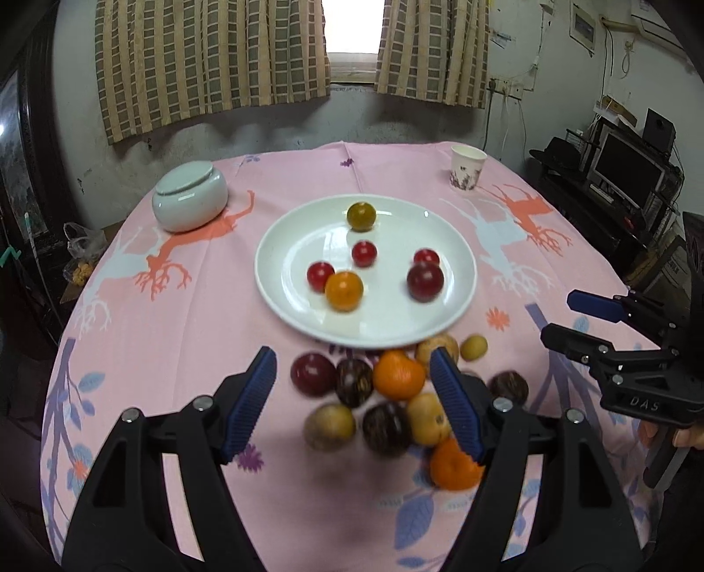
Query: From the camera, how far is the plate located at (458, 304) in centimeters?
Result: 26.5
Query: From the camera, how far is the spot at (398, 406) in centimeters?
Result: 18.1
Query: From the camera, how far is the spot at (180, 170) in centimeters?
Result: 35.6
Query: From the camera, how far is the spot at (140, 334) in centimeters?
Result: 23.8
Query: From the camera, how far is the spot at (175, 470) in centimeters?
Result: 15.2
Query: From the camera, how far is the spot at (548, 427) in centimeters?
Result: 6.2
